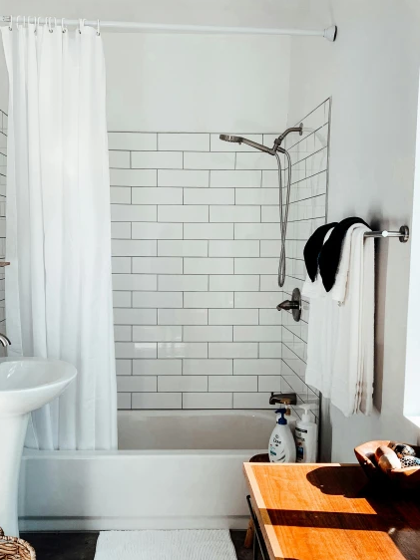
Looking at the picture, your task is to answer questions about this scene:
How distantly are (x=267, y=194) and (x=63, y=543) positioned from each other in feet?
7.10

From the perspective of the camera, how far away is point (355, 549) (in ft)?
4.21

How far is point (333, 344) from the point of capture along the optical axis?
2.25 m

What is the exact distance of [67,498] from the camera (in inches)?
106

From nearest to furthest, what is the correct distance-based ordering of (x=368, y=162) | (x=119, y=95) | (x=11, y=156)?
(x=368, y=162)
(x=11, y=156)
(x=119, y=95)

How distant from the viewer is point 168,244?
3.52 m

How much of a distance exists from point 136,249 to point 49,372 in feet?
3.92

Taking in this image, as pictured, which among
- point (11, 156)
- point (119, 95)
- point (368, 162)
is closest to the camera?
point (368, 162)

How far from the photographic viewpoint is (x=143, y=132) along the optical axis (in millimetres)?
3462

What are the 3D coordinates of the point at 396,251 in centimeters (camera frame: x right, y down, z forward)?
(60, -9, 195)

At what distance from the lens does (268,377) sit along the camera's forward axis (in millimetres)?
3627

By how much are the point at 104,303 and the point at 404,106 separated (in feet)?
4.94

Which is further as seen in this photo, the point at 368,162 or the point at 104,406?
the point at 104,406

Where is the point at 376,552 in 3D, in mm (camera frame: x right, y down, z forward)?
(356, 583, 1277)

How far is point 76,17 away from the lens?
327 centimetres

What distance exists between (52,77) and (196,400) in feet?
6.53

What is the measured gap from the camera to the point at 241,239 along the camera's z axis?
356cm

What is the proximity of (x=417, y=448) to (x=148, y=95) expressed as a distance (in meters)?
2.52

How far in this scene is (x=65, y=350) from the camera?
2.73 metres

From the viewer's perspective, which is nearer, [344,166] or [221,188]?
[344,166]

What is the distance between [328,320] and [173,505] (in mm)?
1176

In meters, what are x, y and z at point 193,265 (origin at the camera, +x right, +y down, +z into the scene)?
(-0.10, -0.09, 3.54)

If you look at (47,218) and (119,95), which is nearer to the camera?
(47,218)
